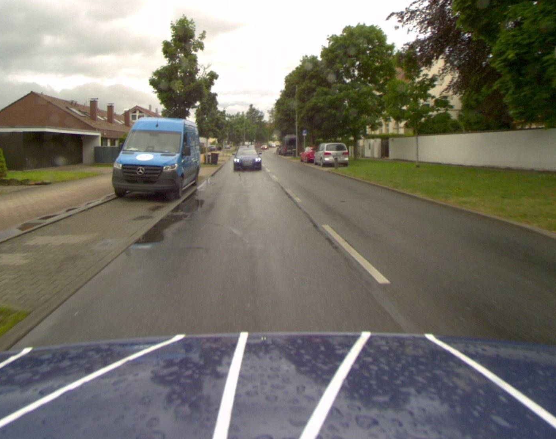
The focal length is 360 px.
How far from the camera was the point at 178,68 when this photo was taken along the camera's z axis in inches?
618

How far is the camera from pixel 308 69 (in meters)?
27.9

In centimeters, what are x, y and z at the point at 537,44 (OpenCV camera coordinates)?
(582, -395, 812)

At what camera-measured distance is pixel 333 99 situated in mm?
26312

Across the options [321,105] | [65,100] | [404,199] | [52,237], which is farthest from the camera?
[65,100]

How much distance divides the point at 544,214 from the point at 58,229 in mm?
9962

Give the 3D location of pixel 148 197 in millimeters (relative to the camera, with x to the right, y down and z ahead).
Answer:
(-4330, -729, 11668)

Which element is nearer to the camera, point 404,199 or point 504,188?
point 404,199

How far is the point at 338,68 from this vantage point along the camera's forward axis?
26.3m

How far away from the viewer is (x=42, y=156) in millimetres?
19496

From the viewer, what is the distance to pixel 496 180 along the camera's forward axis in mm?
14194

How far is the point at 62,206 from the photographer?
9.36 m

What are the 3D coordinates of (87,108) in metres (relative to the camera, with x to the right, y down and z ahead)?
(-21.90, -12.56, 38.03)

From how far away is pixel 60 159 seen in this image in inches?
843

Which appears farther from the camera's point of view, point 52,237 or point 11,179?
point 11,179

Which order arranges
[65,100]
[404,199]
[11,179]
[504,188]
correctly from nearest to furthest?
1. [404,199]
2. [504,188]
3. [11,179]
4. [65,100]

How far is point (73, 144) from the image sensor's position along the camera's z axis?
912 inches

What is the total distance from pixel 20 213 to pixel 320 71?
24.7 meters

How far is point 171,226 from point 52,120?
95.8ft

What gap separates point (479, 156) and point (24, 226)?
22.7 m

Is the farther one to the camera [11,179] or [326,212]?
[11,179]

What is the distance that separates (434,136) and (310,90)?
31.8 feet

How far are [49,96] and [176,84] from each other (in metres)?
24.5
